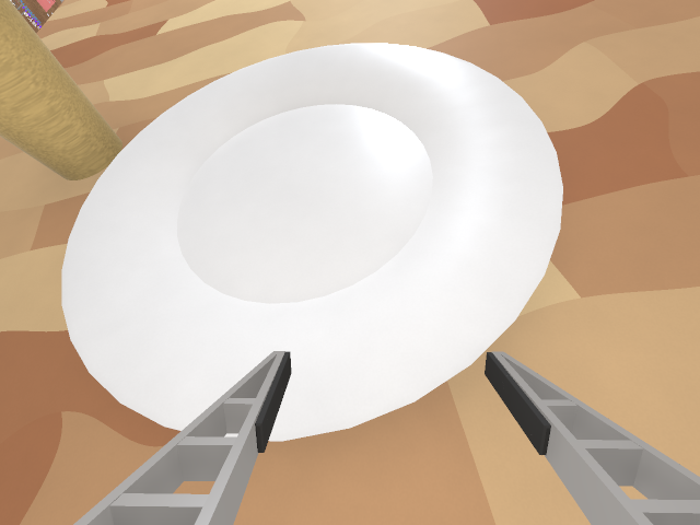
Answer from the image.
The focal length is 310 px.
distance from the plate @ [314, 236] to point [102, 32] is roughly 447 millimeters
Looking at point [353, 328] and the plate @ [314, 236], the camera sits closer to point [353, 328].
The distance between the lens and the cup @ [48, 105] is 186 millimeters.
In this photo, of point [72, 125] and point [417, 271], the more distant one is point [72, 125].
